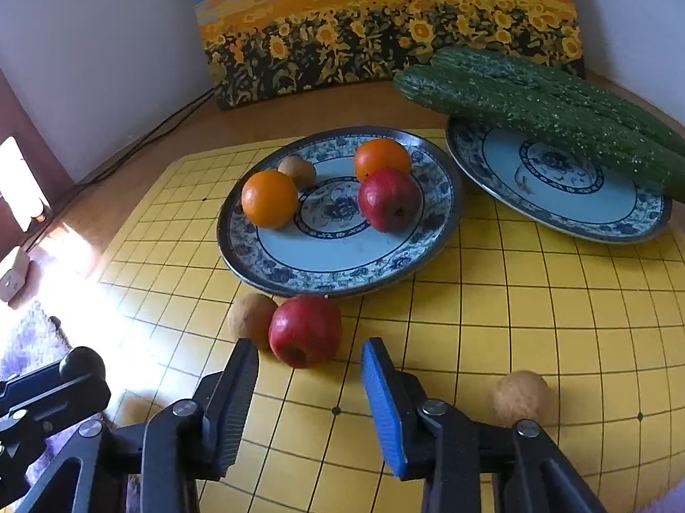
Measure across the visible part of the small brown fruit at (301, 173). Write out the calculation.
True span ≈ 2.6 cm
Opposite edges: (284, 157), (313, 184)
Span in pixels = √((313 - 284)² + (184 - 157)²) = 40 px
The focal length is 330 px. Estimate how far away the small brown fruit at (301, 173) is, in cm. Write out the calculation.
Depth = focal length × true span / span in pixels = 330 × 2.6 / 40 = 21.4 cm
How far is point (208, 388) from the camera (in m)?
0.088
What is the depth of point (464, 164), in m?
0.168
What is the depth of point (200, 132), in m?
0.370
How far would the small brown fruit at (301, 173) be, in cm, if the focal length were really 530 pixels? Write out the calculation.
Depth = focal length × true span / span in pixels = 530 × 2.6 / 40 = 34.5 cm
